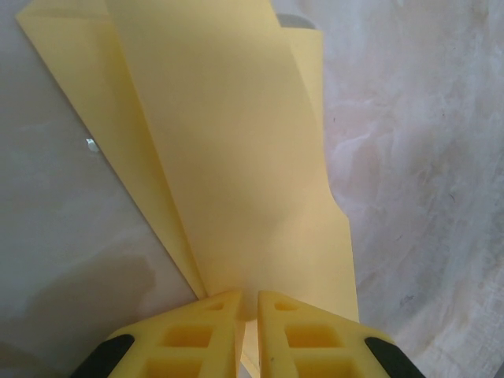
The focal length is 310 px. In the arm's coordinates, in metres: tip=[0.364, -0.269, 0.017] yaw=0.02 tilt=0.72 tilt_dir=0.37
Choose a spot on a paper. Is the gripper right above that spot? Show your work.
Paper: pixel (231, 106)
Going straight down, the gripper lands at: (245, 301)
Offset right in the picture ~ -0.005 m
Offset up in the picture ~ 0.058 m
Picture right, in the arm's axes = (cos(yaw), sin(yaw)) = (cos(0.02), sin(0.02)) = (1.000, 0.020)
Picture up, in the arm's axes = (-sin(yaw), cos(yaw)) = (-0.020, 1.000)
Move = offset right * picture right + offset up * picture up = -0.005 * (1.000, 0.020) + 0.058 * (-0.020, 1.000) = (-0.006, 0.058) m
New position = tip + move = (0.364, -0.269) + (-0.006, 0.058) = (0.358, -0.211) m
Distance to move = sqrt((-0.006)**2 + 0.058**2) = 0.058 m
Lined up (within 0.02 m)? 0.058 >= 0.02, so no
